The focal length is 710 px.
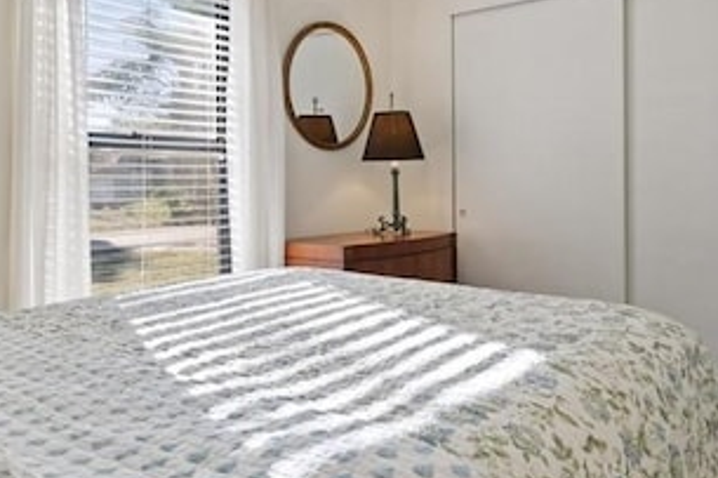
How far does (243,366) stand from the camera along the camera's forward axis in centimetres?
133

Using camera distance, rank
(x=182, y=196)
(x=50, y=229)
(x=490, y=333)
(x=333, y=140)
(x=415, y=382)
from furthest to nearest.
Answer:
(x=333, y=140) > (x=182, y=196) > (x=50, y=229) > (x=490, y=333) > (x=415, y=382)

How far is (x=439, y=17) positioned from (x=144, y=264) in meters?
2.20

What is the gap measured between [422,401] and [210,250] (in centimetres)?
236

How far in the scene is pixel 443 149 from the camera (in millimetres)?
4139

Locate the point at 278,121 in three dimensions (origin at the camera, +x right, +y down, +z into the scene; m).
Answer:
(-0.38, -0.57, 3.48)

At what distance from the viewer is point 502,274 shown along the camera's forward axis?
3.90m

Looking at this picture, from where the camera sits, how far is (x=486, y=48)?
12.8 ft

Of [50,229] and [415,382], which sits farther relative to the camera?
[50,229]

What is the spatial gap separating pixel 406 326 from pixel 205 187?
1.92 meters

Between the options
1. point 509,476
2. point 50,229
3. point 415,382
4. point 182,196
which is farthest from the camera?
point 182,196

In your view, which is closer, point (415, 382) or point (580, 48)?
point (415, 382)

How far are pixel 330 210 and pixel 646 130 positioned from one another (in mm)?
1663

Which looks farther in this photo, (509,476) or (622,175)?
(622,175)

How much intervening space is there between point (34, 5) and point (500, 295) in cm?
194

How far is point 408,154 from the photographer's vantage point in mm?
3778

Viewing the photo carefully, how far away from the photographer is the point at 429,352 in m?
1.39

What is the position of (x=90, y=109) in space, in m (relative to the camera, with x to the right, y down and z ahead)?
(-1.05, -0.51, 2.86)

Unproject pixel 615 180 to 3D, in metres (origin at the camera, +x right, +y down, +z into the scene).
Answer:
(1.25, -0.28, 3.44)

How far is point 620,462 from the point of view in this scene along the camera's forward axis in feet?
3.70

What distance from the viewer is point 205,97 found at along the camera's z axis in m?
3.32

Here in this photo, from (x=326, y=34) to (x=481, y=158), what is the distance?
108 centimetres

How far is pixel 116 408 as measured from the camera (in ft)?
3.55
